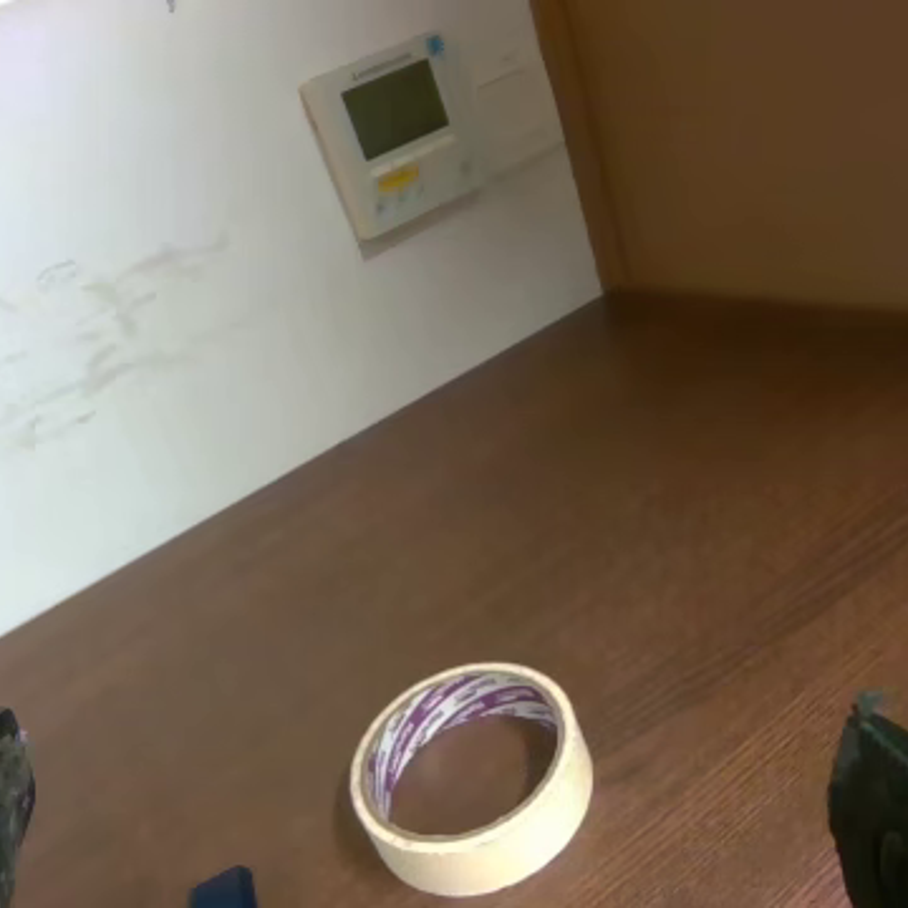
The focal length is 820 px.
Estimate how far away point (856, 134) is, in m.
0.522
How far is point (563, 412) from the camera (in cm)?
59.2
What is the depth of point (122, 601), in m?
0.565
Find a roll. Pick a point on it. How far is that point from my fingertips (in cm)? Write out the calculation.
Where the fingertips would meet: pixel (429, 752), depth: about 9.5 cm
Roll: pixel (485, 858), depth: about 27.3 cm
Ahead = object depth - fingertip depth = 27.3 - 9.5 = 17.8 cm
Right of the fingertips: about 1.8 cm
Down from the fingertips: about 10.2 cm
Straight-line distance = sqrt(ahead^2 + right^2 + down^2) = sqrt(17.8^2 + 1.8^2 + 10.2^2) = 20.6 cm
